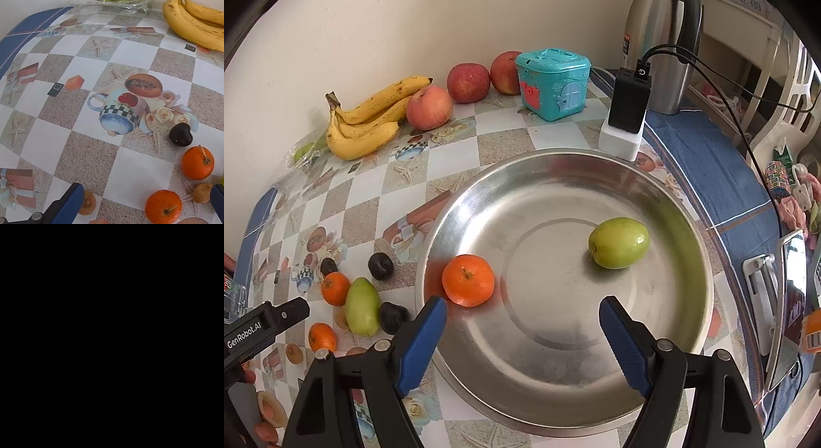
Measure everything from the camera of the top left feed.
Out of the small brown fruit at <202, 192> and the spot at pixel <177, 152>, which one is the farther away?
the spot at pixel <177, 152>
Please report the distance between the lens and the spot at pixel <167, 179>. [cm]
roughly 14.6 centimetres
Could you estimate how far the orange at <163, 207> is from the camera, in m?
roughly 0.109 metres
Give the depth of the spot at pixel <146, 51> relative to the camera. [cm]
roughly 24.1 centimetres
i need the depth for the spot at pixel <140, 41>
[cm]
roughly 25.8 centimetres
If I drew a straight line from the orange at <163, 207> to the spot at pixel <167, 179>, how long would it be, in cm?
roughly 4.2 centimetres
